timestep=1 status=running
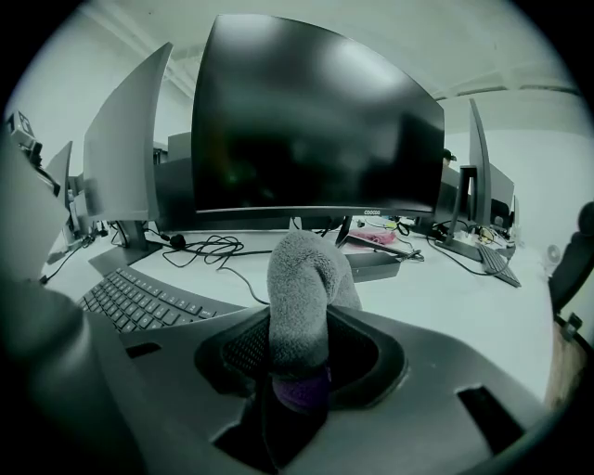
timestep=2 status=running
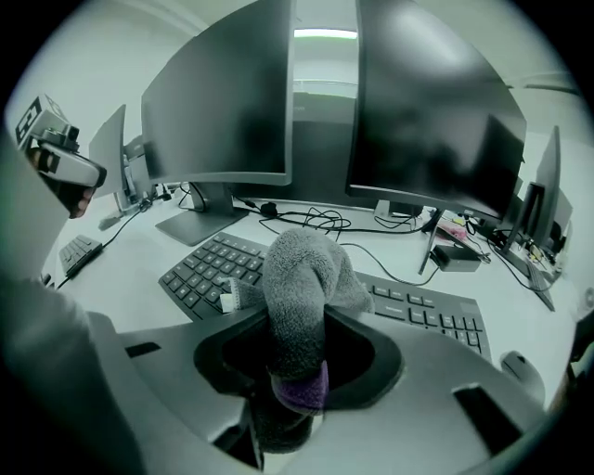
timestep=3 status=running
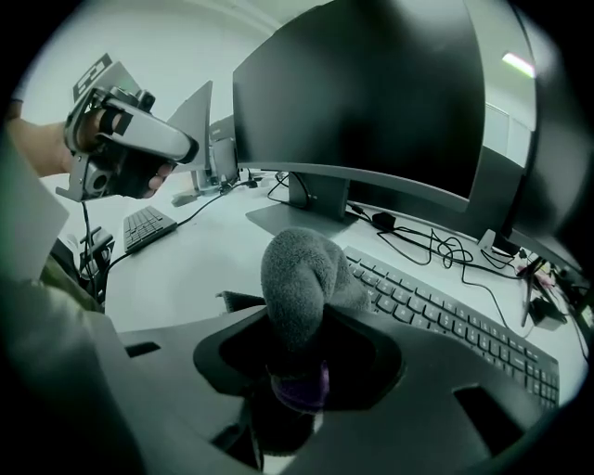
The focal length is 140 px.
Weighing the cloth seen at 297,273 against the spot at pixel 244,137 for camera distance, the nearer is the cloth seen at 297,273.
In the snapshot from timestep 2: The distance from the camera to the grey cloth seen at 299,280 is eight centimetres.
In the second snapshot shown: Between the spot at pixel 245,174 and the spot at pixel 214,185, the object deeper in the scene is the spot at pixel 214,185.
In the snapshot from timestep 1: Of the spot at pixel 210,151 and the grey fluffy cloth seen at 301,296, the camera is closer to the grey fluffy cloth seen at 301,296.
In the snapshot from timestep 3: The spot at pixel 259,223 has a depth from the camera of thirty centimetres.
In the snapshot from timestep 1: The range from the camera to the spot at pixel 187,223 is forty-one centimetres.
